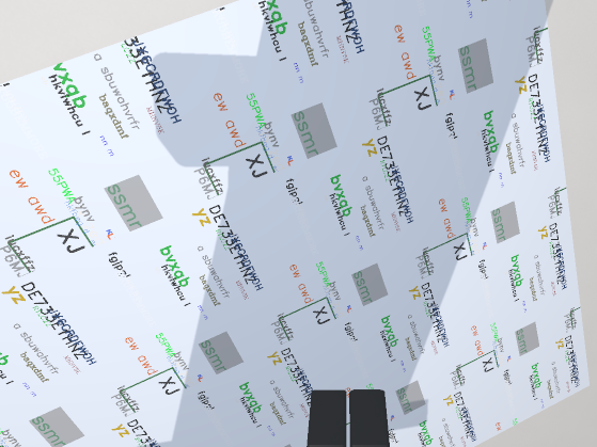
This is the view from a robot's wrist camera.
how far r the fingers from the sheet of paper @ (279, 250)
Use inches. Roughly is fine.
About 2 in.
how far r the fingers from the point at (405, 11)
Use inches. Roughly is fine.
About 5 in.
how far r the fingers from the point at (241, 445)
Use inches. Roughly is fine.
About 3 in.
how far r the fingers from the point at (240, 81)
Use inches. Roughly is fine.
About 4 in.
